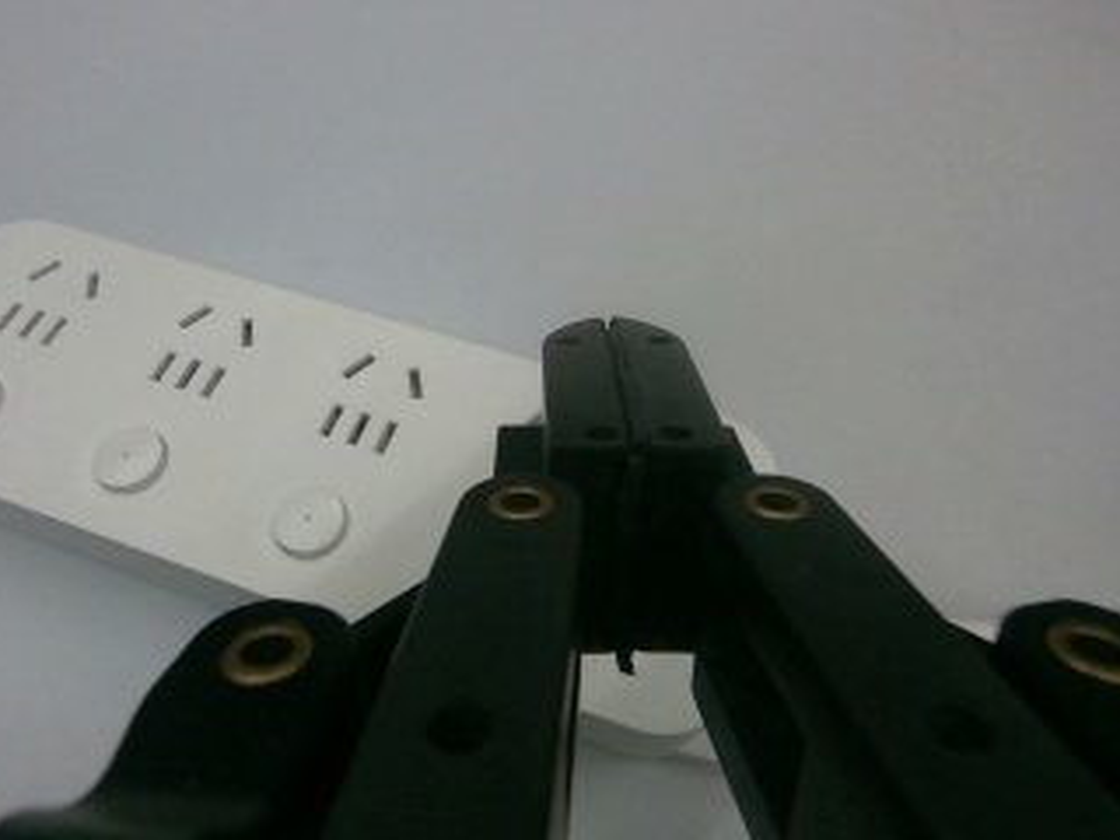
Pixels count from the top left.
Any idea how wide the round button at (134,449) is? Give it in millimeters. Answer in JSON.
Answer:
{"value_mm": 15}
